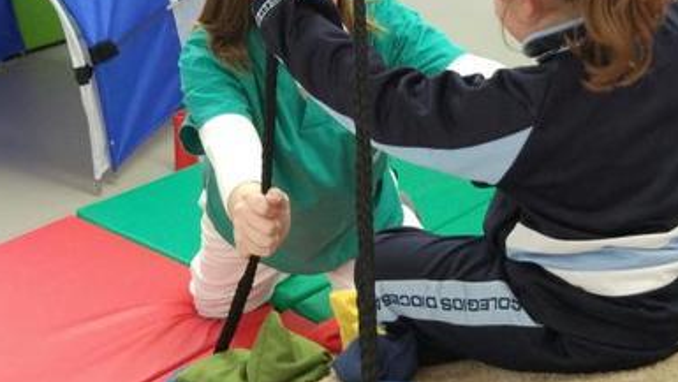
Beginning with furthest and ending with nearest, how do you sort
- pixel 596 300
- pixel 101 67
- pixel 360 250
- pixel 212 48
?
pixel 101 67
pixel 212 48
pixel 596 300
pixel 360 250

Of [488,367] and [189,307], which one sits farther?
[189,307]

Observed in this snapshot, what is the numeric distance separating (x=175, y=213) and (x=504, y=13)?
2.11 m

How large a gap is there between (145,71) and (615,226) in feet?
9.13

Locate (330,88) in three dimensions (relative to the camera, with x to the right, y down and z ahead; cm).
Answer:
(-1, -13, 160)

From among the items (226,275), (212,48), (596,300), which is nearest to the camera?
(596,300)

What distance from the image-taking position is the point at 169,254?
10.9ft

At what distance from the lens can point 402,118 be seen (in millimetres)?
1566

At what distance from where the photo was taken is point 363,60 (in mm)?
1408

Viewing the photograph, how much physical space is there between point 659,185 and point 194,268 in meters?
1.51

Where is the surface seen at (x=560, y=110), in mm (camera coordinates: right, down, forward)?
(277, -101, 1529)

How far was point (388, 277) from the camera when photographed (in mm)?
1814

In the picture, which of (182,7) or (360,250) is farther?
(182,7)

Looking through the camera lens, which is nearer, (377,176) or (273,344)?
(273,344)

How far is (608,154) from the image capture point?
5.13 feet

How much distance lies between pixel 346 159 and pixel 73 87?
2637 millimetres

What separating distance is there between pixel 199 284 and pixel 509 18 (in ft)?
4.86

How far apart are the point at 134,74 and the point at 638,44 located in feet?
9.22

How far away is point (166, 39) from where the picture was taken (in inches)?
167

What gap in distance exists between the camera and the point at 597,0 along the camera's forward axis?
1.49m

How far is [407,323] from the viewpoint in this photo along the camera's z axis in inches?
73.6

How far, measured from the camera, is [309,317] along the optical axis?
117 inches

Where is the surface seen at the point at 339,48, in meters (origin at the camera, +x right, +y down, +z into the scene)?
(0.00, -0.19, 1.60)
